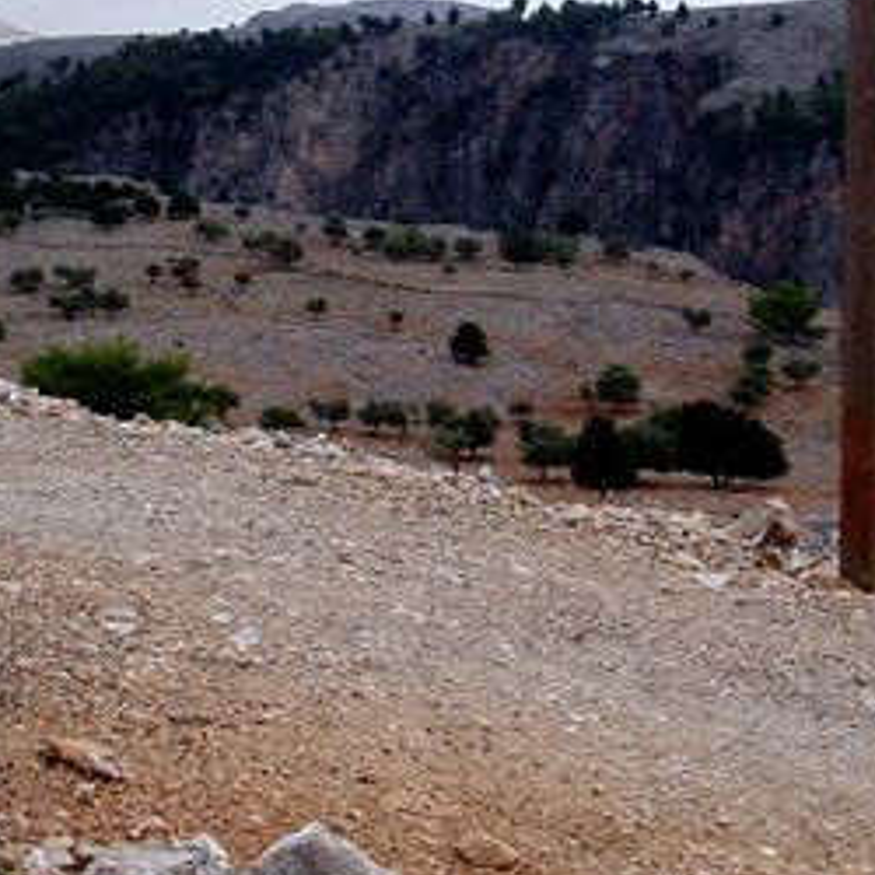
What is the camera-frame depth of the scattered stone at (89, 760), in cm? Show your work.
Opposite edges: (43, 744), (127, 776)
True size parallel to the image plane ≈ 31.8 cm
Apparent size = √((127 − 43)² + (776 − 744)²) = 90 px
Focal length ≈ 1830 px
Depth = focal length × true size ÷ apparent size = 1830 × 31.8 ÷ 90 = 646.6 cm
